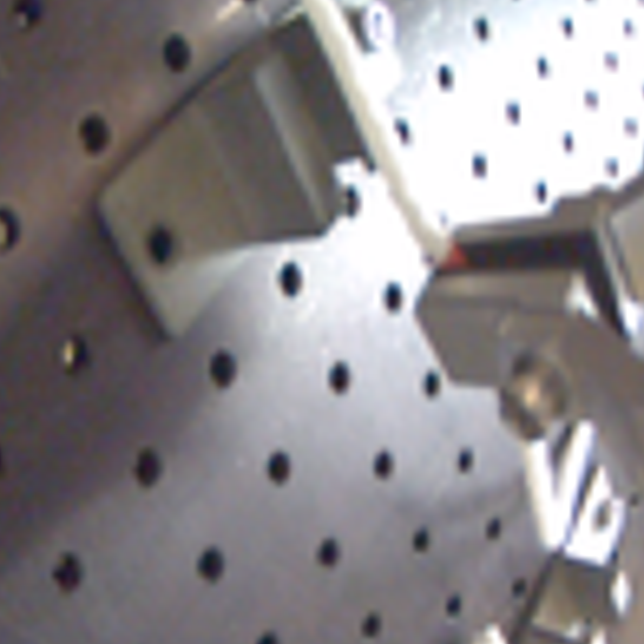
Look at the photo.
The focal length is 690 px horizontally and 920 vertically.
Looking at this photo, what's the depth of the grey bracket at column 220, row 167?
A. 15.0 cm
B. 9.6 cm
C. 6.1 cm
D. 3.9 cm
A
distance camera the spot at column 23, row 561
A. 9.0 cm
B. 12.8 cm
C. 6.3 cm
B
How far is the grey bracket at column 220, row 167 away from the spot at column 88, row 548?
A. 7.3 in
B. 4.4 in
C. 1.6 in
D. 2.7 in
D
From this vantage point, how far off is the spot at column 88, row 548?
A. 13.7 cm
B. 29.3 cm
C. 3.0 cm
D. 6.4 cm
A
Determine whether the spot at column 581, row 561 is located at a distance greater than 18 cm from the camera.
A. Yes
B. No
A
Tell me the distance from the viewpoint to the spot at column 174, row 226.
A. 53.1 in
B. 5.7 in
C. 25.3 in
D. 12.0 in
B
